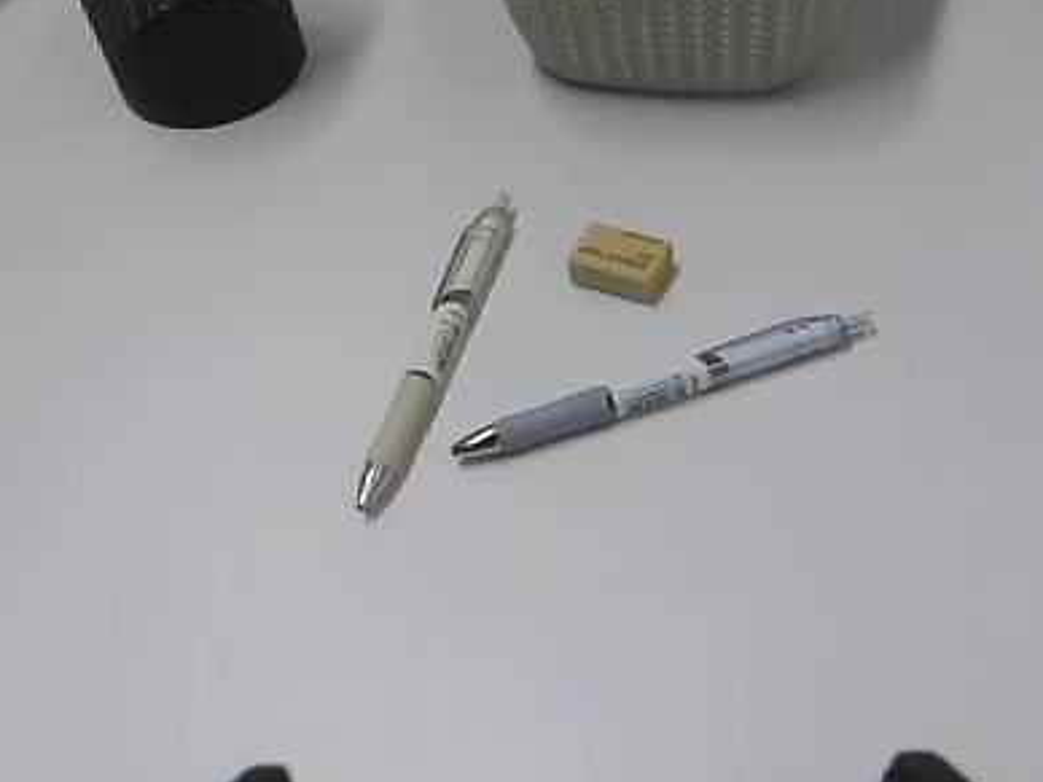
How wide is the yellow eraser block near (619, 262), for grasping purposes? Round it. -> Maybe 0.02 meters.
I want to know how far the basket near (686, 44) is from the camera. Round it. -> Roughly 0.48 meters from the viewpoint.
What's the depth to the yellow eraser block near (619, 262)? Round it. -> Its depth is about 0.45 meters.
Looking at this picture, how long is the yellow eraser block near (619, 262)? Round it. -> Best guess, 0.04 meters.
